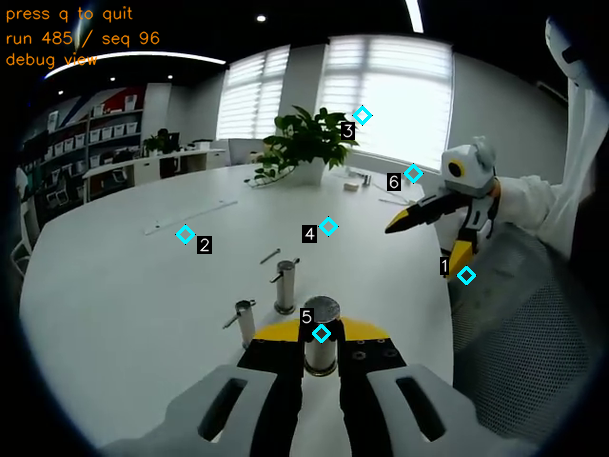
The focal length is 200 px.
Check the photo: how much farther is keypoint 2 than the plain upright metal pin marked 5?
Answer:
I'd say 0.251 meters.
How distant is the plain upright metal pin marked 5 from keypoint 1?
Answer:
Somewhere around 0.317 meters.
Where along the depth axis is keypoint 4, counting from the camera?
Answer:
0.483 meters from the camera.
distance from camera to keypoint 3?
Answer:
About 2.160 meters.
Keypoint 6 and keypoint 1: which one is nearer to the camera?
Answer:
Keypoint 1 is nearer the lens.
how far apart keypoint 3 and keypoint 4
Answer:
It's about 2.268 meters.
